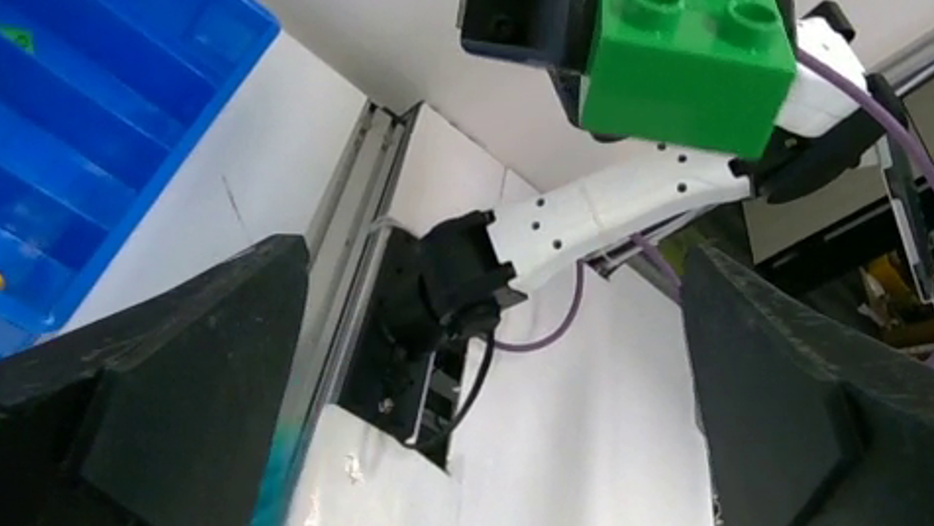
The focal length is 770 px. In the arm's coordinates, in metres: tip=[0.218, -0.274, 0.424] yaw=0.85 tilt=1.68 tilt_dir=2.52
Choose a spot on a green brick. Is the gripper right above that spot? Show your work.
Green brick: pixel (687, 44)
Where the gripper would land: (488, 258)
Offset right in the picture ≈ -0.006 m (measured parallel to the ground, though from here the point appears right of the landing spot)
Offset up in the picture ≈ 0.005 m
Picture right, in the arm's axes = (cos(yaw), sin(yaw)) = (cos(0.85), sin(0.85)) = (0.660, 0.751)
Picture up, in the arm's axes = (-sin(yaw), cos(yaw)) = (-0.751, 0.660)
Move = offset right * picture right + offset up * picture up = -0.006 * (0.660, 0.751) + 0.005 * (-0.751, 0.660) = (-0.008, -0.001) m
New position = tip + move = (0.218, -0.274) + (-0.008, -0.001) = (0.210, -0.275) m
Length of the move = sqrt((-0.008)^2 + (-0.001)^2) = 0.008 m
Lined up (within 0.02 m)? 0.008 < 0.02, so yes
